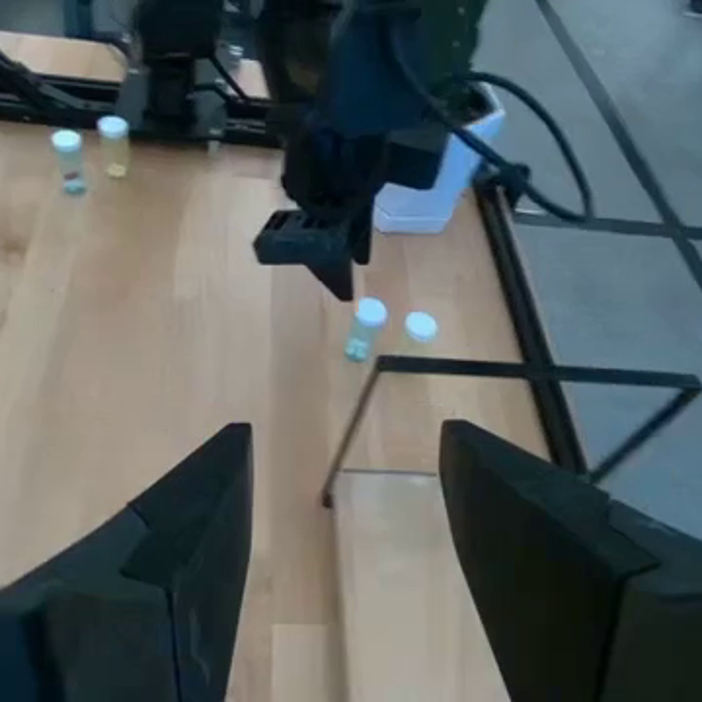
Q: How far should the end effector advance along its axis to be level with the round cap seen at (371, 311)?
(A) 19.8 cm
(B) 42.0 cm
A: (B)
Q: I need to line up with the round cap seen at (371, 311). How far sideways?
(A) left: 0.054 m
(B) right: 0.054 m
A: (B)
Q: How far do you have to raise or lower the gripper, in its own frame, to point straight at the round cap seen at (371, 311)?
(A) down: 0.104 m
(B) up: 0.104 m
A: (A)
